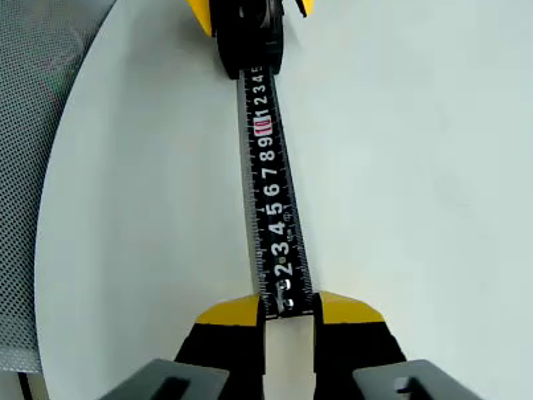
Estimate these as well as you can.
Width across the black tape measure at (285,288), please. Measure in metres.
It measures about 0.025 m.
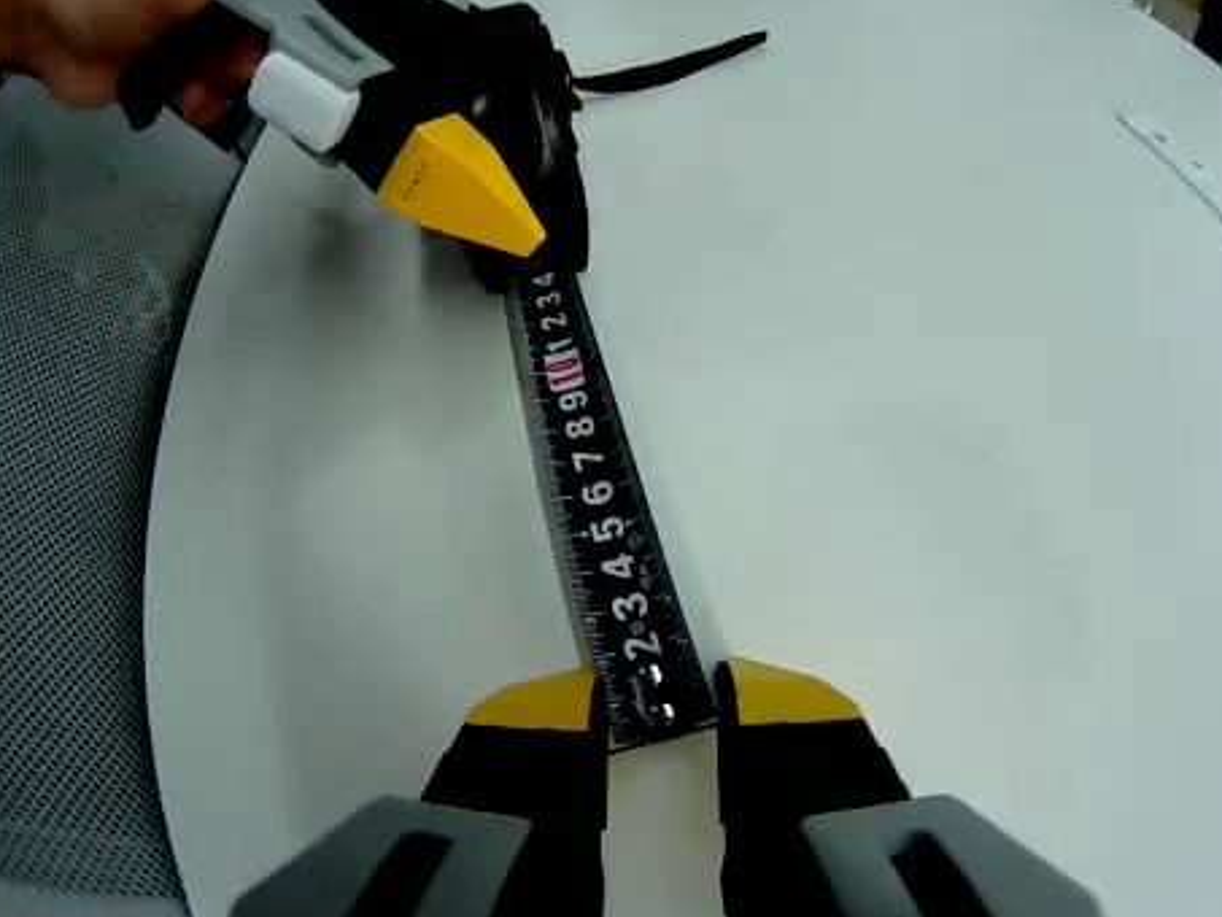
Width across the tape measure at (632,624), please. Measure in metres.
It measures about 0.023 m.
